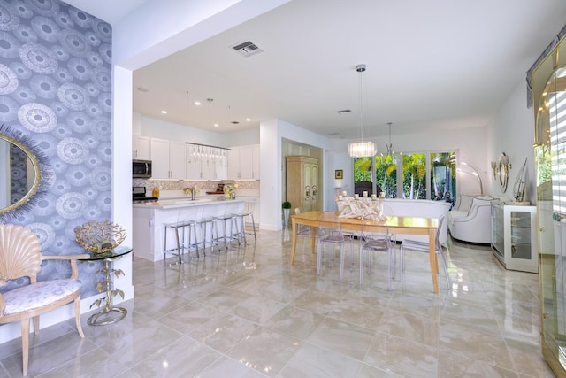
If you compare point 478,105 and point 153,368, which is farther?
point 478,105

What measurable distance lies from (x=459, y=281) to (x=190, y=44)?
4037mm

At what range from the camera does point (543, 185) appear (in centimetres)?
183

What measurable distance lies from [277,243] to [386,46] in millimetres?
3879

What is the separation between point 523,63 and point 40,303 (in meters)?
5.99

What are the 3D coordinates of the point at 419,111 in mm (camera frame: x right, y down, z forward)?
(3165, -1803, 5887)

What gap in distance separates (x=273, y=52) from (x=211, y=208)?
3.15 metres

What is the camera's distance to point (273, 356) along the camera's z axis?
71.8 inches

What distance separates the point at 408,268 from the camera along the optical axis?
3.72m

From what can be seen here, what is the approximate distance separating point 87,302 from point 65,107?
6.13 ft

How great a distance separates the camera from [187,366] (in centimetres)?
172

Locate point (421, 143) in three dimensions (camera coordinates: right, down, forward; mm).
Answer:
(4523, -1474, 8305)

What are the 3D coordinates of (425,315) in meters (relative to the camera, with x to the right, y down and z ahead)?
(1.34, 1.18, 2.38)

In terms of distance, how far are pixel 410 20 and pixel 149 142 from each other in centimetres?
575

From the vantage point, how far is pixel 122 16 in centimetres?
252

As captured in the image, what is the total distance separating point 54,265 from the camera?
226cm

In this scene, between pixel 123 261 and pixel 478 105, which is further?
pixel 478 105

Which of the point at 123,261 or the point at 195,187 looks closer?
the point at 123,261

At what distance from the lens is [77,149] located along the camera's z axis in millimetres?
2410

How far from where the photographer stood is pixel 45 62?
221 cm

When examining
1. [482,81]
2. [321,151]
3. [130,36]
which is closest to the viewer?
[130,36]

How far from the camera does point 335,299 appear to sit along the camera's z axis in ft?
8.90

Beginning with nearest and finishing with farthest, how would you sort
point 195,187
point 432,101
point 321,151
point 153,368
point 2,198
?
point 153,368 → point 2,198 → point 432,101 → point 195,187 → point 321,151
